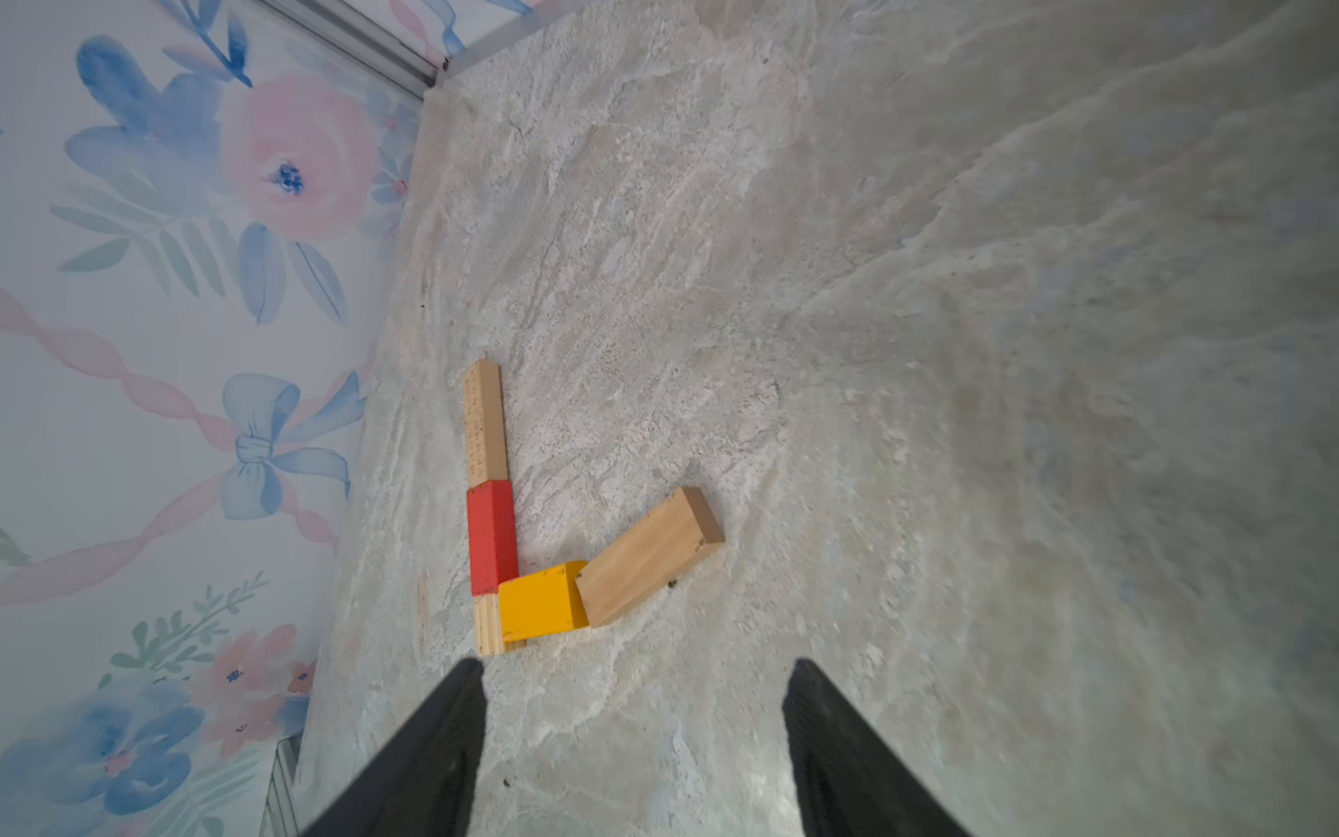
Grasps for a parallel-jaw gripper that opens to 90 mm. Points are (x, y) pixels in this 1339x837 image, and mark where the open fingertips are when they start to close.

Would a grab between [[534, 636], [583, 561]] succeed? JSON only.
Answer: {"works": false, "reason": "finger_hits_object"}

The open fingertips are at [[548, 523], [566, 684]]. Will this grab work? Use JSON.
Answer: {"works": true}

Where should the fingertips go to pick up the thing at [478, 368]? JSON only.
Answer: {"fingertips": [[557, 663], [565, 536]]}

